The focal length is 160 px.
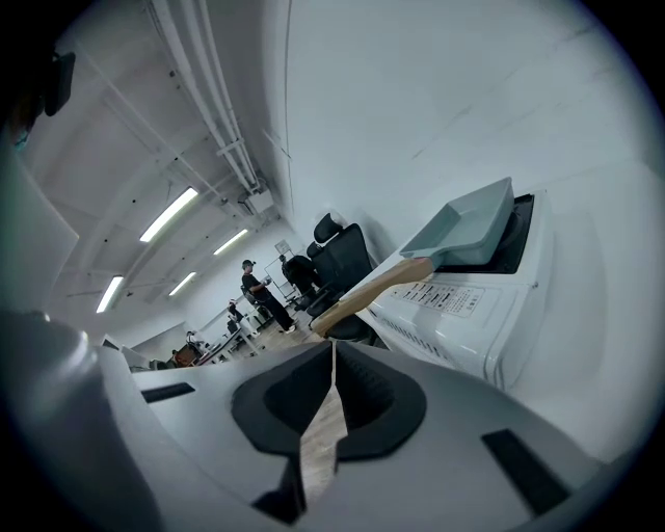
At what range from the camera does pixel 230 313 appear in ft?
14.081

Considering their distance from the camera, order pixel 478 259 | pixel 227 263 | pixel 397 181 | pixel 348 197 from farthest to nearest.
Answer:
pixel 227 263 → pixel 348 197 → pixel 397 181 → pixel 478 259

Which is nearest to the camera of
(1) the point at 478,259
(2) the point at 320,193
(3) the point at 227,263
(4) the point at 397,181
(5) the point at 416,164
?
(1) the point at 478,259

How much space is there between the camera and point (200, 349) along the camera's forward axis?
3.647 meters

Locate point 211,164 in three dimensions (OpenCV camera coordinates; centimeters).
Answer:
(-239.5, -195.3, 228.8)

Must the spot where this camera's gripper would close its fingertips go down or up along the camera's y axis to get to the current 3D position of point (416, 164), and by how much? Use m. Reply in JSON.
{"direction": "up", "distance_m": 0.516}

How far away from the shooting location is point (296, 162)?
1658 mm

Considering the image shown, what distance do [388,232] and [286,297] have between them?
4.184 m

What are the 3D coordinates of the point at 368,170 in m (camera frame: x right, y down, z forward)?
(0.217, -0.594, 0.896)

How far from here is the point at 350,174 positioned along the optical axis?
1.054 m

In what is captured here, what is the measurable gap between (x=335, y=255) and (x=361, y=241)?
39.5cm

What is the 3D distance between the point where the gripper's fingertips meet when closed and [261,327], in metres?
5.517

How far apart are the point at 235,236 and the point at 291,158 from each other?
3578mm

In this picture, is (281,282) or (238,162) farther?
(281,282)

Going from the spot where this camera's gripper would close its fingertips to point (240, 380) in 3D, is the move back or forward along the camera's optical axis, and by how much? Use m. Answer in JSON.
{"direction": "back", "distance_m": 0.053}

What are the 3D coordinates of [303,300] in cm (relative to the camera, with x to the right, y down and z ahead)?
(-49.2, 59.3, 249.6)

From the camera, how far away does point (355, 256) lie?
4.363ft

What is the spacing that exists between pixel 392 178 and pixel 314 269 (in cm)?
204.3

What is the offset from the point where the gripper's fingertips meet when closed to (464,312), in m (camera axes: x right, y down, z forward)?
(0.135, -0.006, 0.017)

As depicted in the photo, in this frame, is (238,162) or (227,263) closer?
(238,162)

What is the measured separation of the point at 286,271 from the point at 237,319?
3.276 meters

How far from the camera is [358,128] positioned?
70.0 centimetres

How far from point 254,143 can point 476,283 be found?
3.609 meters

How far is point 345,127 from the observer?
0.764m

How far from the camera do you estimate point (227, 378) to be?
0.052 meters

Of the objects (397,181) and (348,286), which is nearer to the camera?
(397,181)

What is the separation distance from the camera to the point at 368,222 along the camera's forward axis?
51.42 inches
